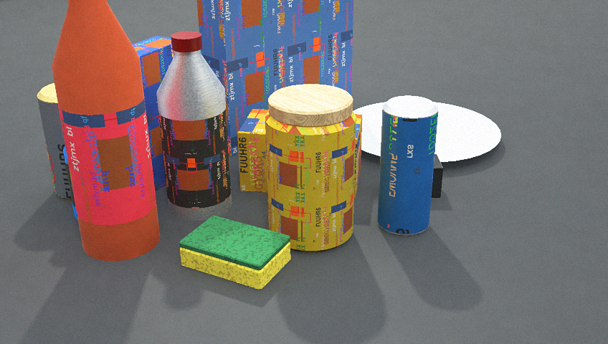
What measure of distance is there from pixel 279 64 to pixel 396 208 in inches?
11.44

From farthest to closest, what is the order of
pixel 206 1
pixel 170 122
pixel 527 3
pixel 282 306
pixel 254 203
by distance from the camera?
1. pixel 527 3
2. pixel 206 1
3. pixel 254 203
4. pixel 170 122
5. pixel 282 306

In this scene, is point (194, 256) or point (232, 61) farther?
point (232, 61)

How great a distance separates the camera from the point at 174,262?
664 mm

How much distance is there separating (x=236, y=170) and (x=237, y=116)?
0.235 ft

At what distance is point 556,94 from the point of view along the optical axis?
108.0 centimetres

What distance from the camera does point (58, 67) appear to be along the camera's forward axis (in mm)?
594

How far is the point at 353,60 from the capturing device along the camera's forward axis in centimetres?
124.7

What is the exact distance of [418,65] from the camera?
3.994ft

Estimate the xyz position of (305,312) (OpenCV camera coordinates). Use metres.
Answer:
(0.002, 0.120, 0.594)

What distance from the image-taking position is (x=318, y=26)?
91.4 centimetres

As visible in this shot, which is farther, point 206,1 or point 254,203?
point 206,1

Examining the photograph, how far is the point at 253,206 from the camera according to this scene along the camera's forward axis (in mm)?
764

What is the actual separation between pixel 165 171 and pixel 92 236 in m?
0.11

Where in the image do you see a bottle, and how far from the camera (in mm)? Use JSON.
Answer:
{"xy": [193, 133], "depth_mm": 692}

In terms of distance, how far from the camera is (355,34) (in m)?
1.41

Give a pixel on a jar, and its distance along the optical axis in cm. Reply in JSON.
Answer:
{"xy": [311, 165], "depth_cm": 63.0}

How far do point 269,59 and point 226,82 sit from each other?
0.223 feet

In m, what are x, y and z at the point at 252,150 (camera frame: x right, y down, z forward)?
(-0.057, -0.023, 0.770)
